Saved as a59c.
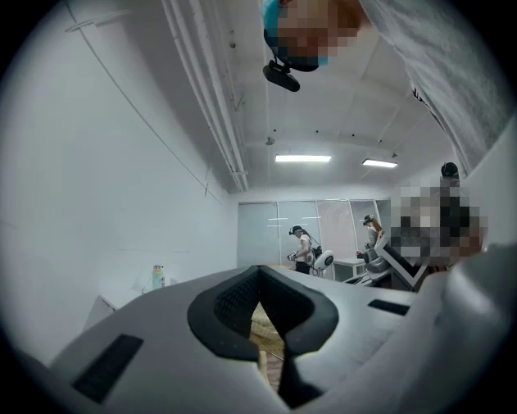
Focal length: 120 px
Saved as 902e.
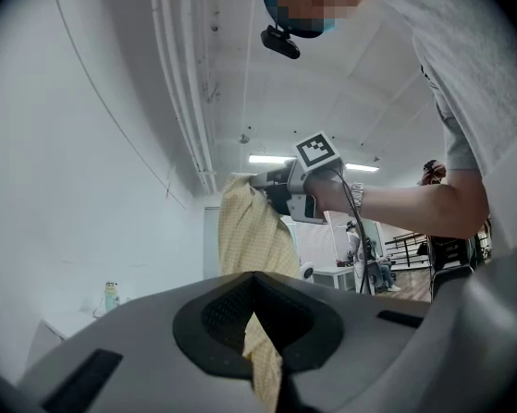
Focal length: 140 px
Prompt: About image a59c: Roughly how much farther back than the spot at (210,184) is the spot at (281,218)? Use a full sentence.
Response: The spot at (281,218) is farther from the camera than the spot at (210,184) by 0.95 m.

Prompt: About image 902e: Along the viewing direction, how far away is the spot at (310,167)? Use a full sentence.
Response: The camera sees the spot at (310,167) at a depth of 0.22 m.

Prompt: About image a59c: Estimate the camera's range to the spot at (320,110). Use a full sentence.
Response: The spot at (320,110) sits 2.09 m from the camera.

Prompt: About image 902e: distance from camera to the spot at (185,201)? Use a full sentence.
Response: From the lens, the spot at (185,201) is about 2.59 m away.

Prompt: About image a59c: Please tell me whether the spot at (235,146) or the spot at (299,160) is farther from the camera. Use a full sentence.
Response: Of the spot at (235,146) and the spot at (299,160), the one sitting further away is the spot at (299,160).

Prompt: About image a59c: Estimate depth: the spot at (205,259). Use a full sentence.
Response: The spot at (205,259) lies at roughly 1.86 m from the camera.

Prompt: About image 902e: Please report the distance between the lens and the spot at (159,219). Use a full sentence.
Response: Seen from the camera, the spot at (159,219) lies at a depth of 1.58 m.

